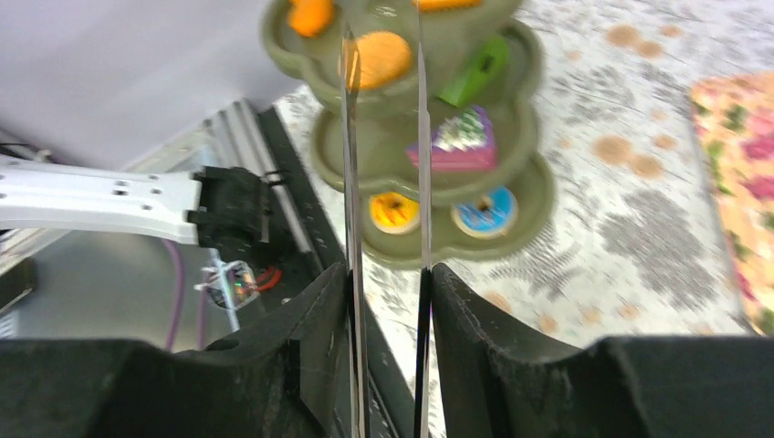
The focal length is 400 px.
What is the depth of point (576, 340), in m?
0.385
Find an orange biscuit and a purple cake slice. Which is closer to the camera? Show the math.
Orange biscuit: pixel (382, 58), depth: about 25.5 cm
Purple cake slice: pixel (463, 151), depth: about 31.5 cm
Comparison: 25.5 < 31.5
Answer: orange biscuit
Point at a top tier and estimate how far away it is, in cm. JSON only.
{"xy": [455, 27], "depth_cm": 24.8}
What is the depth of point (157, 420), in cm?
3.6
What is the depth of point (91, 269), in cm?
60.7
